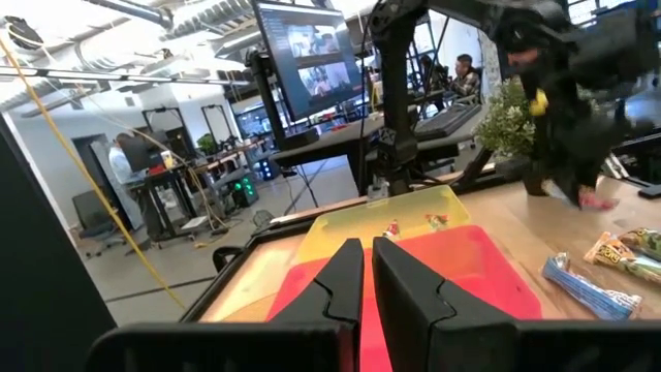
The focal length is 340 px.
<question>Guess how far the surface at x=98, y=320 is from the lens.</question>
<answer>Maybe 2.253 m.</answer>
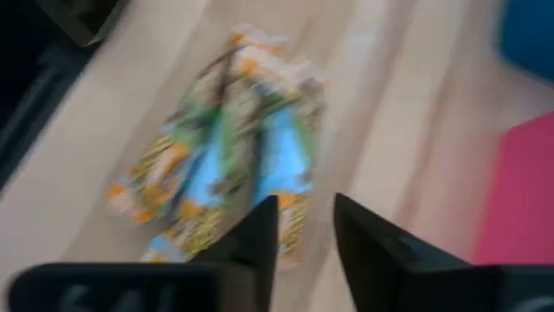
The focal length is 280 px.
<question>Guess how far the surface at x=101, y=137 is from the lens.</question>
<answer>Maybe 0.167 m.</answer>
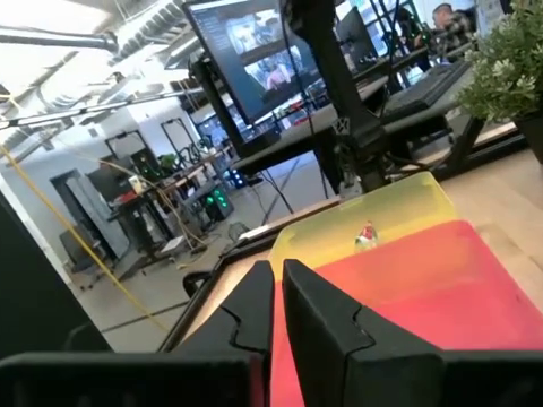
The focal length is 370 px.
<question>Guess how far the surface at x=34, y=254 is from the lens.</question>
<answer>Maybe 2.304 m.</answer>
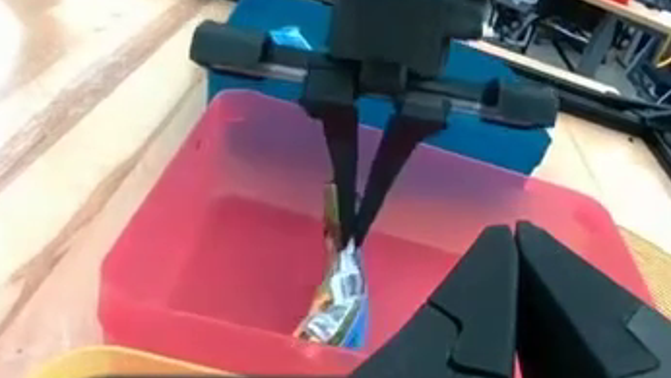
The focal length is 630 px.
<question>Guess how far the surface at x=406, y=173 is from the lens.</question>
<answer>Maybe 0.407 m.</answer>
